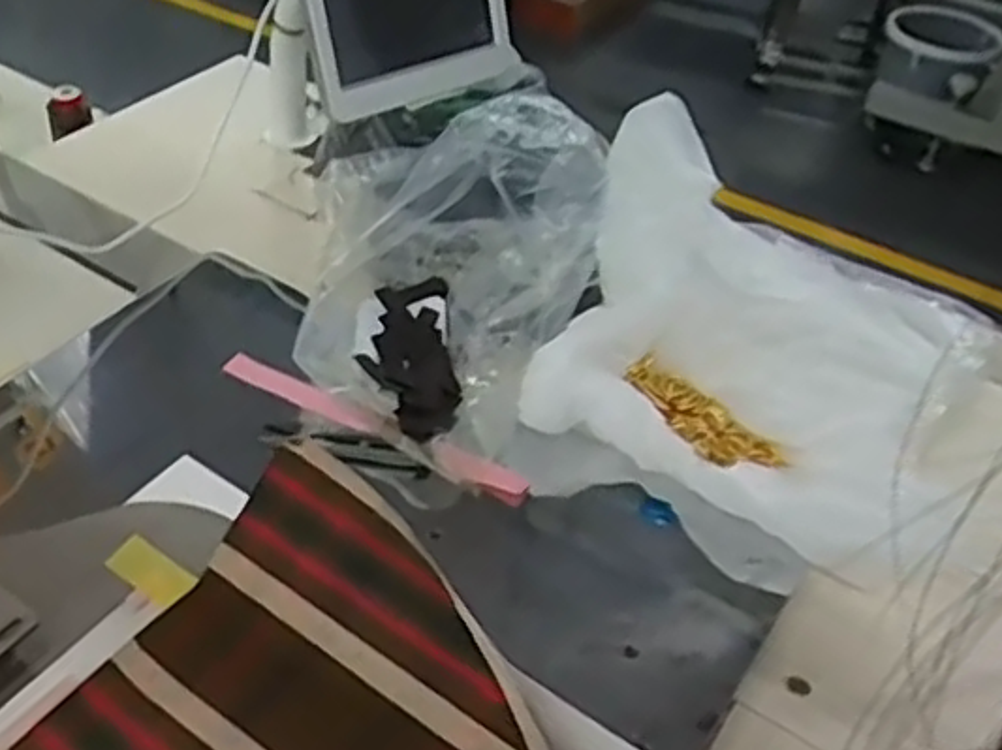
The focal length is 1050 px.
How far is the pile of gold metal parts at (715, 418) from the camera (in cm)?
67.1
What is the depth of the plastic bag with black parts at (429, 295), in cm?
65.7
